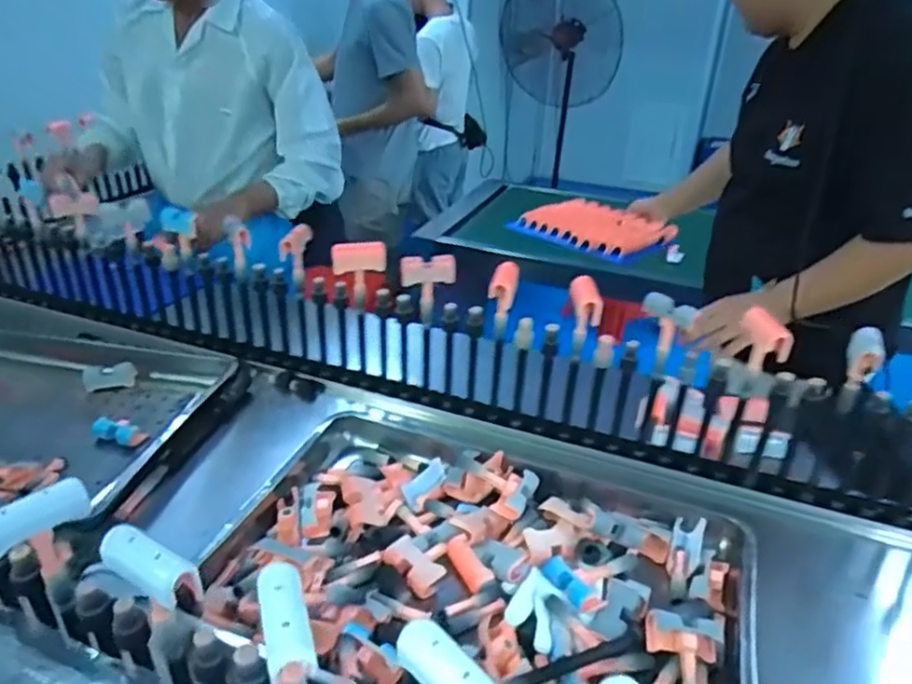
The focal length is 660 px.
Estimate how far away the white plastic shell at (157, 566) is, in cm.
47.7
